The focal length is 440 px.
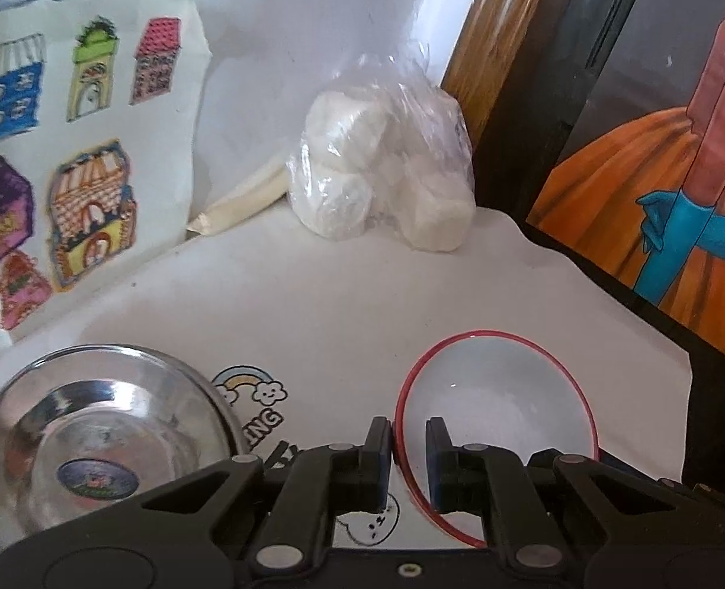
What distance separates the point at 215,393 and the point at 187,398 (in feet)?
0.058

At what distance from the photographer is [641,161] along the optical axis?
2.039 feet

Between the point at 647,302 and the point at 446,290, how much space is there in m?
0.549

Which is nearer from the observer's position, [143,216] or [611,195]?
[143,216]

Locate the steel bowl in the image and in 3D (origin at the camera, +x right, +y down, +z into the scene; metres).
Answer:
(103, 441), at (-0.157, 0.083, 0.222)

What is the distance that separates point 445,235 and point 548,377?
0.293 metres

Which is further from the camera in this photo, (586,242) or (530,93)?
(586,242)

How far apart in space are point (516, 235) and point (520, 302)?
0.136 meters

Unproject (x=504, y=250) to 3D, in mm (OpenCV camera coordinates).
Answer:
(169, -54, 512)

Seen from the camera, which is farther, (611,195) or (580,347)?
(611,195)

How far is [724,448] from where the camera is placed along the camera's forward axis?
732mm

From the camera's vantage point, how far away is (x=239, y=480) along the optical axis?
0.083 meters

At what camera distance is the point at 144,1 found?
0.216 metres

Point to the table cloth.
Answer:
[317, 318]

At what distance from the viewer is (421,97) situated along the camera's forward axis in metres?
0.371

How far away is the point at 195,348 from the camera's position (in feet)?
0.993

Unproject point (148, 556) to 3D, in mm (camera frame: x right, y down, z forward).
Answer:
(-34, 39, 54)

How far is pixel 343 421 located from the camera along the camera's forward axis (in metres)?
0.292

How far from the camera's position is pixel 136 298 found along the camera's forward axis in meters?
0.317
